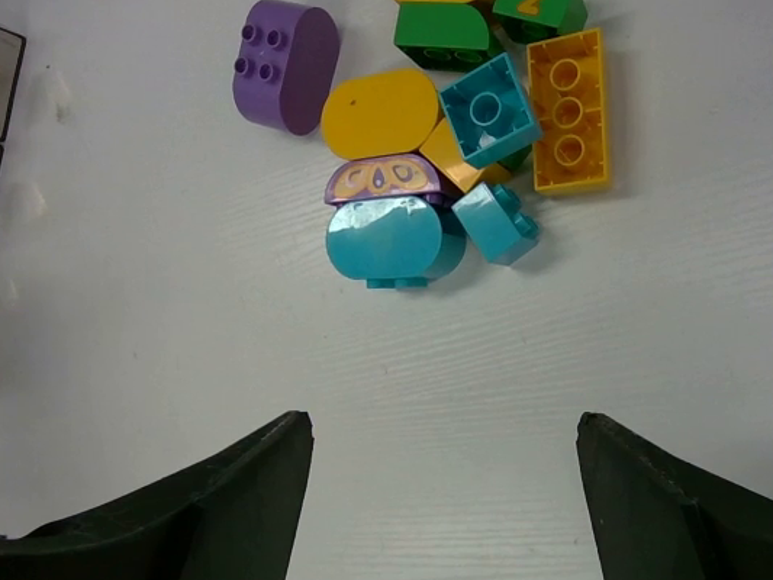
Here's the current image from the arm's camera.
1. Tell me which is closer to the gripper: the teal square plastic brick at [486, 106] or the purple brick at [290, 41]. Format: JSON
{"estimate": "teal square plastic brick"}
